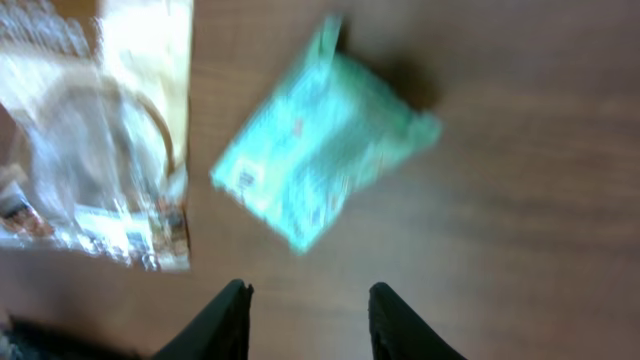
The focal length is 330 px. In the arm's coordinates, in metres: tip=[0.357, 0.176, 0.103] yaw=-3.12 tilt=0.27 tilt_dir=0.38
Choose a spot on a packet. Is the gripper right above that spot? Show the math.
Packet: pixel (332, 130)
Where the gripper would land: (357, 171)
Offset right in the picture ≈ -0.014 m
Offset up in the picture ≈ 0.019 m
Picture right, in the arm's axes = (cos(yaw), sin(yaw)) = (cos(-3.12), sin(-3.12)) = (-1.000, -0.022)
Picture up, in the arm's axes = (-sin(yaw), cos(yaw)) = (0.022, -1.000)
Move = offset right × picture right + offset up × picture up = -0.014 × (-1.000, -0.022) + 0.019 × (0.022, -1.000) = (0.014, -0.019) m
Target = tip + move = (0.357, 0.176) + (0.014, -0.019) = (0.371, 0.157) m
Distance to move = √(0.014² + (-0.019)²) = 0.024 m
Lined up (within 0.02 m)? 0.024 ≥ 0.02, so no
